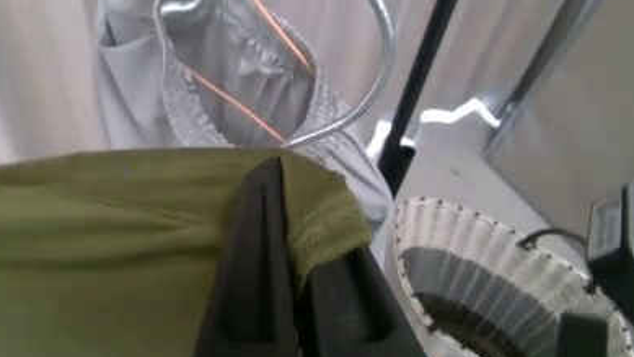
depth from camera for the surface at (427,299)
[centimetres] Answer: Approx. 133.7 cm.
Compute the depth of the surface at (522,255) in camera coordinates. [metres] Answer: Approx. 1.139 m.
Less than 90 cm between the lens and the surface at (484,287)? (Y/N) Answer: N.
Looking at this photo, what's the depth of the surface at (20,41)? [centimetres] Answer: Approx. 100.2 cm.
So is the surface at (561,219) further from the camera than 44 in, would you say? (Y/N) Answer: Y.
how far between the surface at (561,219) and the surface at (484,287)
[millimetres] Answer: Approx. 660 mm.
